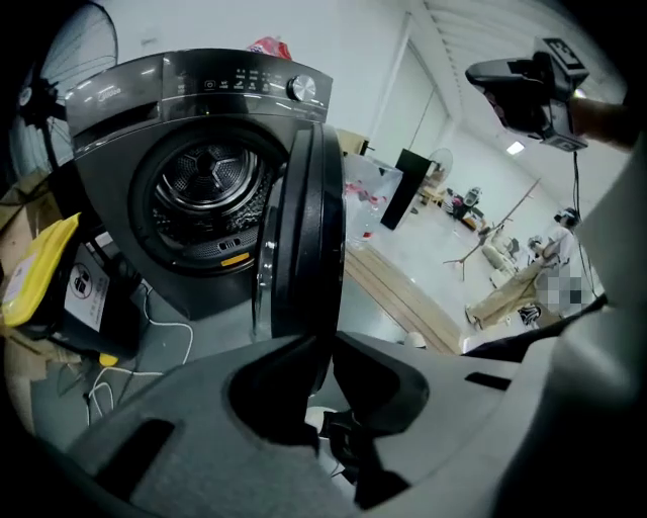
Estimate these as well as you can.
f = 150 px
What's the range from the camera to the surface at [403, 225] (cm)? 233.7
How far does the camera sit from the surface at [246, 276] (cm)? 58.7
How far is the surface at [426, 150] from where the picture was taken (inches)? 116.7
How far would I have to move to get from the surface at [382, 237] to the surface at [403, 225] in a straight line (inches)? 30.0
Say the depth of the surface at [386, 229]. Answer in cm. 209.5
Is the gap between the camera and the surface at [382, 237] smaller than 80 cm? No.
